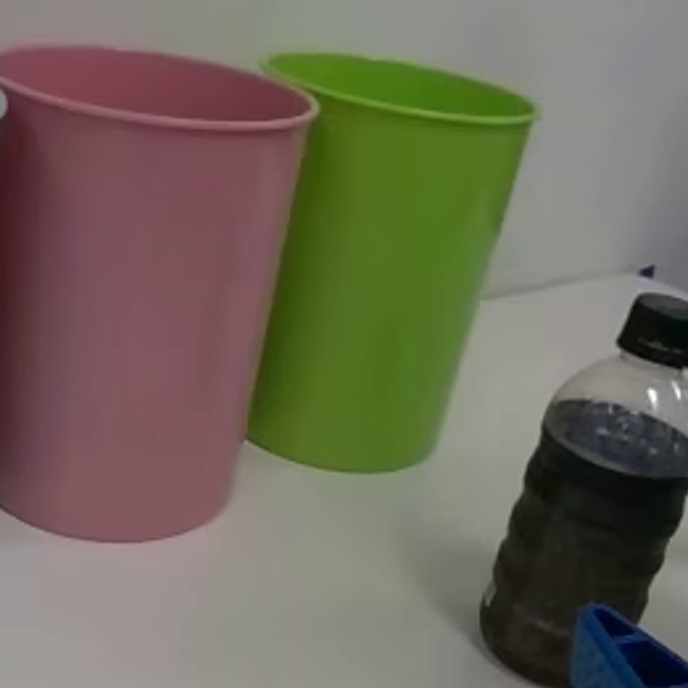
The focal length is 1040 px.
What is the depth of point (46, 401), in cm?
48.7
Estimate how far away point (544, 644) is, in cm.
44.7
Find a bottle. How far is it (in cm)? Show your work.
Location: (612, 467)
Endpoints: (542, 680), (671, 298)
Size in the image = √((671 - 542)² + (680 - 298)²) = 403 px
True size ≈ 17.4 cm
Distance from the camera = focal length × true size / size in the image = 1040 × 17.4 / 403 = 44.9 cm
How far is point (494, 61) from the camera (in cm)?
78.1
